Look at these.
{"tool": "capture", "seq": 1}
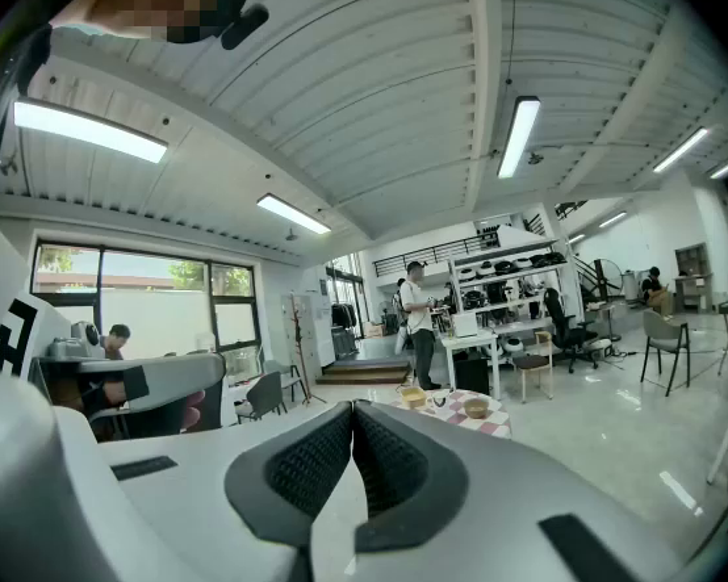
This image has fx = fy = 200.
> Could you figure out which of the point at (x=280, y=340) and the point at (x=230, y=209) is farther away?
Depth comparison of the point at (x=280, y=340) and the point at (x=230, y=209): the farther is the point at (x=280, y=340).
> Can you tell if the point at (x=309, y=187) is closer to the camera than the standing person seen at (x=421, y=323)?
yes
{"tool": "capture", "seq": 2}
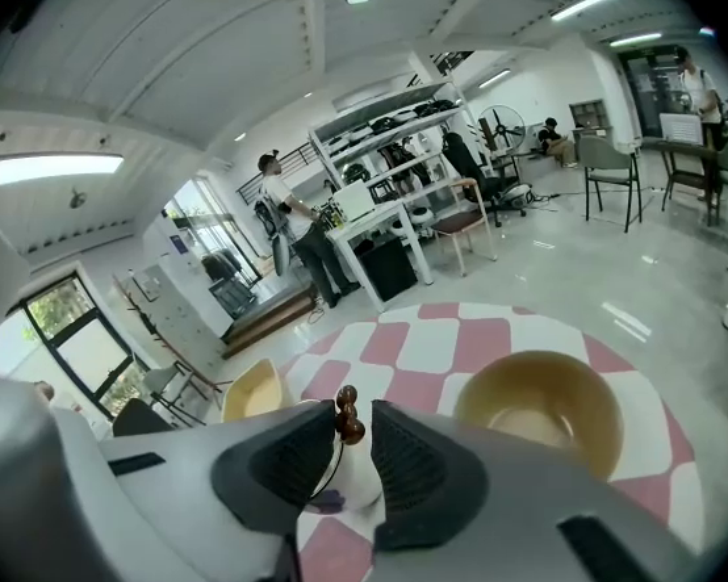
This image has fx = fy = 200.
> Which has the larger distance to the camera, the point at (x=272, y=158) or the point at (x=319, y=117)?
Comparing the point at (x=272, y=158) with the point at (x=319, y=117), the object at greater depth is the point at (x=319, y=117).
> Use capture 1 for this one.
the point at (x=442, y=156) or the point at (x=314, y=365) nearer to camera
Of the point at (x=442, y=156) and the point at (x=314, y=365), the lower depth value goes to the point at (x=442, y=156).
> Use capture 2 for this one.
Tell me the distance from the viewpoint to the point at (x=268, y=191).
Looking through the camera, the point at (x=268, y=191) is about 1.71 meters away.
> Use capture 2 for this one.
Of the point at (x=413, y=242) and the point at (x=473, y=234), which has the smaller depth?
Between the point at (x=413, y=242) and the point at (x=473, y=234), the one that comes first in depth is the point at (x=413, y=242).
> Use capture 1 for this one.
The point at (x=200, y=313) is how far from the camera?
The camera sees the point at (x=200, y=313) at a depth of 2.55 meters.
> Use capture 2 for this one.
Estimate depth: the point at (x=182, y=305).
The camera sees the point at (x=182, y=305) at a depth of 2.27 meters.
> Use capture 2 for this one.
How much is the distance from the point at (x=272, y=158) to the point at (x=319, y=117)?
The straight-line distance between the point at (x=272, y=158) and the point at (x=319, y=117) is 6.51 meters.
